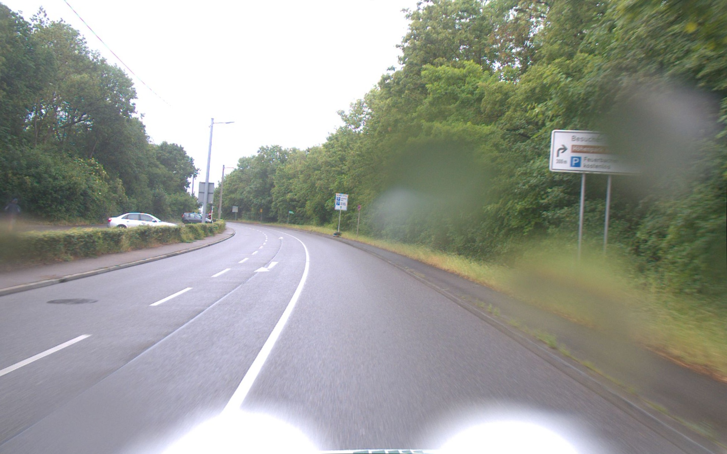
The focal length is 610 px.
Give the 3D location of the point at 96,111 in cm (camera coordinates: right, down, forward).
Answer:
(-3023, -1179, 6782)

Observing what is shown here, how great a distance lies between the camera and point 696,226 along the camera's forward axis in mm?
11312

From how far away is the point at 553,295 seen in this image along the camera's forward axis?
36.5 ft

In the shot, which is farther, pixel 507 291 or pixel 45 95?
pixel 45 95

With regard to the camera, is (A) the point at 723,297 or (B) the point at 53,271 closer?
(A) the point at 723,297

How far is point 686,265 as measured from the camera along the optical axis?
11.3 m

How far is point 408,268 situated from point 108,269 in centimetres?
934

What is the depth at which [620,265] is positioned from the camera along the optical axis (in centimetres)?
1430

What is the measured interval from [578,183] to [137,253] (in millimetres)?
16598

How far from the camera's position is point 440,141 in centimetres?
2126

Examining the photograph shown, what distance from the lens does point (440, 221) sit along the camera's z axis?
3060 centimetres

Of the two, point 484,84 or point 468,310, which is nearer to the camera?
point 468,310

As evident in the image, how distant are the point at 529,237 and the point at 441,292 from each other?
8139 millimetres

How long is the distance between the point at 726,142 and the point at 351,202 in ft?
208

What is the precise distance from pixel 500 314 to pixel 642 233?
648cm

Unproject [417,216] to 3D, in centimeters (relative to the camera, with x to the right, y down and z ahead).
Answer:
(314, -41, 3959)

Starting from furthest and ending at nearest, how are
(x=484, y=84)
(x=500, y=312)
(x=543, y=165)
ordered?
(x=484, y=84), (x=543, y=165), (x=500, y=312)

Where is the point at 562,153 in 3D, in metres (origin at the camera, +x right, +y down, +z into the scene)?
(4.92, -1.70, 15.53)

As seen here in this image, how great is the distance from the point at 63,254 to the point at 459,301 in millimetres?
12527

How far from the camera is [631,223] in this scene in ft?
55.4

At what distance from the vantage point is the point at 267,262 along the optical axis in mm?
23279

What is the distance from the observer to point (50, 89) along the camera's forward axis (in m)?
47.6

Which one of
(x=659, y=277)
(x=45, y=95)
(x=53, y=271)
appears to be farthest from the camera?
(x=45, y=95)
